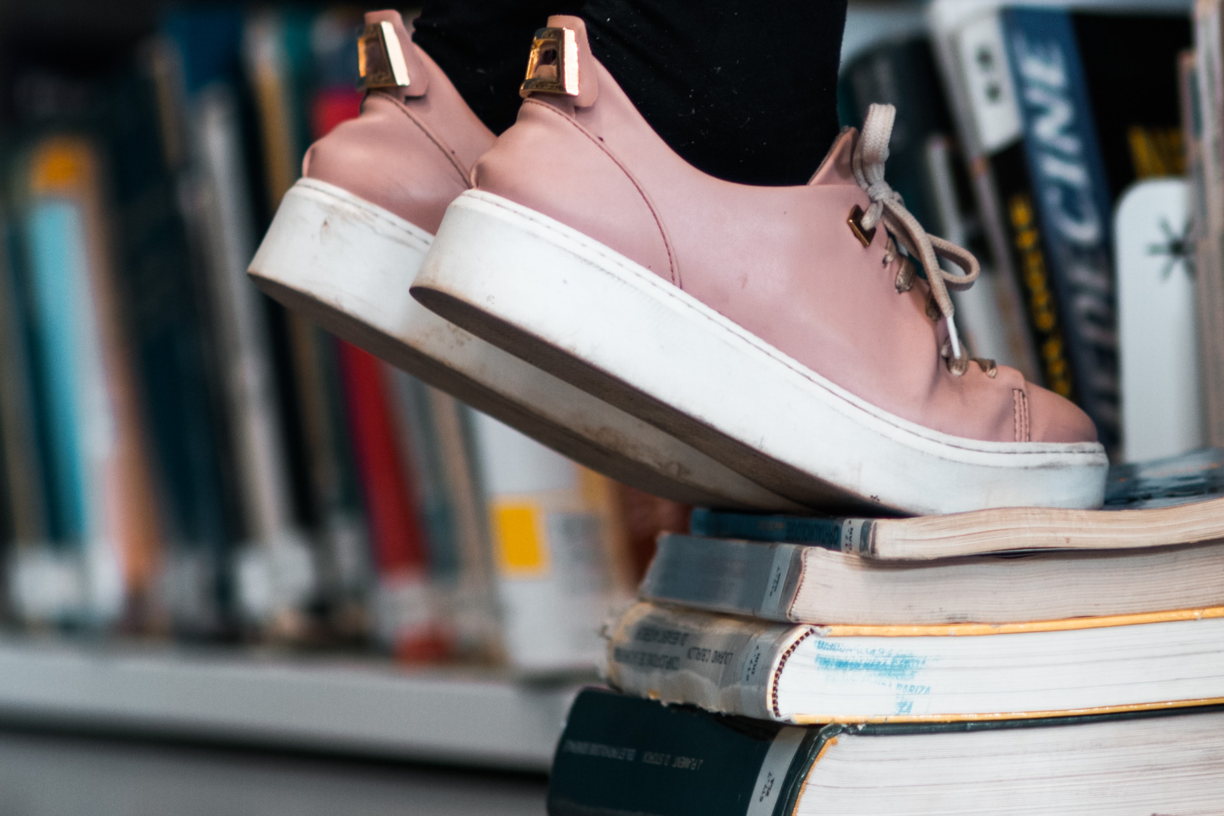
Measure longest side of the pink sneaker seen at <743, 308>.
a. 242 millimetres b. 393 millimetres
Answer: a
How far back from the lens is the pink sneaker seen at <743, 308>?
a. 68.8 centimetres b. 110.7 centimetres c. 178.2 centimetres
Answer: c
